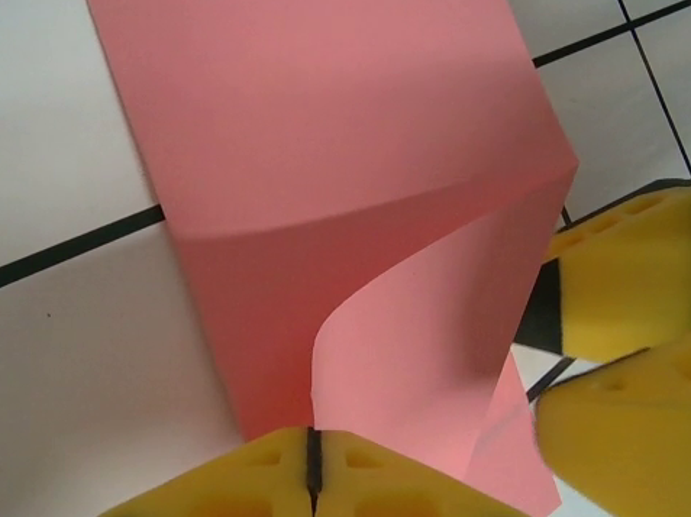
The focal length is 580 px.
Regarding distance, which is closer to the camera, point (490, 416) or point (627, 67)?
point (490, 416)

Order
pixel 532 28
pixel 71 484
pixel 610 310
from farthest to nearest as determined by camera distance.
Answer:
pixel 532 28
pixel 610 310
pixel 71 484

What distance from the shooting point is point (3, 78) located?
118 mm

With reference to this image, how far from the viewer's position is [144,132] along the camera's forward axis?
133mm

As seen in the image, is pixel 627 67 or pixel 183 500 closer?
pixel 183 500

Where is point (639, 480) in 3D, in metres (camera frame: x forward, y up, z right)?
(0.095, -0.035, 0.047)

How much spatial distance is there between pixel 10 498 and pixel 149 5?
0.116 m

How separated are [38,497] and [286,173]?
93 millimetres

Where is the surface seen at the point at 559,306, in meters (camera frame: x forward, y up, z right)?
(0.165, -0.013, 0.060)

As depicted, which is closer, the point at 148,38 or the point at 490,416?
the point at 148,38

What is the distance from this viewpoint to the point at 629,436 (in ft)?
0.308

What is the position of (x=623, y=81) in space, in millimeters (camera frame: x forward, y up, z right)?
(257, 78, 122)

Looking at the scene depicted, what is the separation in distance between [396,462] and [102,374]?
0.072 meters

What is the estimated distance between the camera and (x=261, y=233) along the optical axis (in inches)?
5.66

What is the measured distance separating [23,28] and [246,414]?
102 millimetres

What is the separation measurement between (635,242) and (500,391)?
0.199 feet

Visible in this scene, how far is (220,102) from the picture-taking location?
144 mm

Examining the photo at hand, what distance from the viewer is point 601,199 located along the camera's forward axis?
233mm

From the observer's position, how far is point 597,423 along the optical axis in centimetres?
9.8

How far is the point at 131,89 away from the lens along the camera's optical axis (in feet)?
0.435

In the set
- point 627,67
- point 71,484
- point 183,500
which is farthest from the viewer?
point 627,67

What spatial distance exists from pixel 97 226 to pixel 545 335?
0.124 metres

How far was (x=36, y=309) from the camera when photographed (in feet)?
0.379
